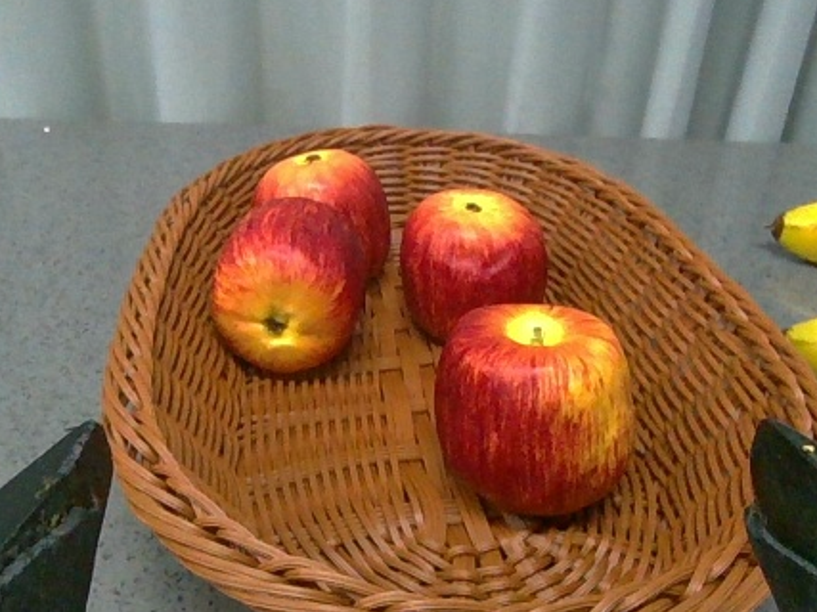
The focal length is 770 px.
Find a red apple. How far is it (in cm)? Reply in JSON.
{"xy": [534, 415], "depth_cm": 23.6}
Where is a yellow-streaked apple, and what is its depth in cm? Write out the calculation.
Pixel: (287, 295)
Opposite edges: (280, 371), (298, 198)
Apparent span = sqrt((298 - 280)^2 + (371 - 198)^2) = 174 px
Real span: about 7.5 cm
Distance = focal length * real span / apparent span = 770 * 7.5 / 174 = 33.2 cm
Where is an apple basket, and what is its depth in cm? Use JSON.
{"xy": [301, 490], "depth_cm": 27.8}
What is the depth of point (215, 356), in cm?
32.3
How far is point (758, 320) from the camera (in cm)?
28.4
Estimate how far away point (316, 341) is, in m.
0.320
